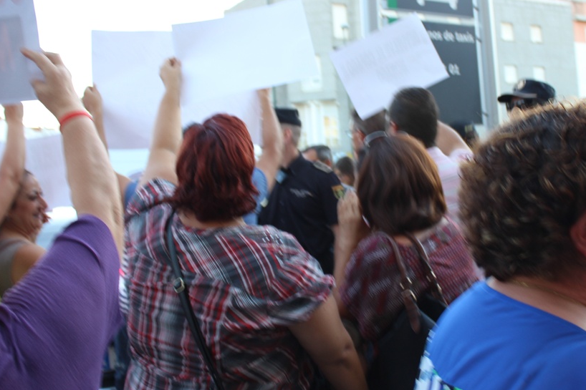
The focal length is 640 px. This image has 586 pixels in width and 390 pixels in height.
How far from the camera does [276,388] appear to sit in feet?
6.91

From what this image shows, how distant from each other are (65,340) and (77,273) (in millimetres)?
144

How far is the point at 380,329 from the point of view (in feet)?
7.63

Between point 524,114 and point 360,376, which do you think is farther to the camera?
point 360,376

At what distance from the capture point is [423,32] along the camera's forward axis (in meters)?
3.39

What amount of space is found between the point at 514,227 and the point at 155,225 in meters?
1.28

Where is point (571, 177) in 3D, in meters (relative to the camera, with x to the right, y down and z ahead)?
(0.54, -0.03, 1.21)

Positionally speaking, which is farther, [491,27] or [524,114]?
[491,27]

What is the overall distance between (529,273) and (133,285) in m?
1.37

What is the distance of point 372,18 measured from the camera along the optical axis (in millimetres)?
4947

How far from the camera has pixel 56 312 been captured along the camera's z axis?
140 centimetres

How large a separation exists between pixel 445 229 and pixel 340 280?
56 cm

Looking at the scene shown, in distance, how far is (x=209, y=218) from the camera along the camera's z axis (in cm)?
212

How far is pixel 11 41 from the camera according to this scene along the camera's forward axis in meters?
2.05

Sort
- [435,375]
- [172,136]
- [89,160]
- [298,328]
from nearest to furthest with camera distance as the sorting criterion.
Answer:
[435,375], [89,160], [298,328], [172,136]

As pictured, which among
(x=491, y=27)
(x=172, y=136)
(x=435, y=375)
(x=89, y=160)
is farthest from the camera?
(x=491, y=27)

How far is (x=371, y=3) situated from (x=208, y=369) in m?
3.66

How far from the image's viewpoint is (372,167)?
8.12ft

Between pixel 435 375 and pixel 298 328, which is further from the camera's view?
pixel 298 328

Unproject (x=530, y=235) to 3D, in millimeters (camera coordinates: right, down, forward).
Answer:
(483, 84, 1275)

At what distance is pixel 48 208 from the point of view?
128 inches

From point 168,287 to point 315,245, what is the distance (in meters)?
2.39

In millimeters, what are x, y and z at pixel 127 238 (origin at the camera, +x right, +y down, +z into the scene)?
(-569, 149, 2291)
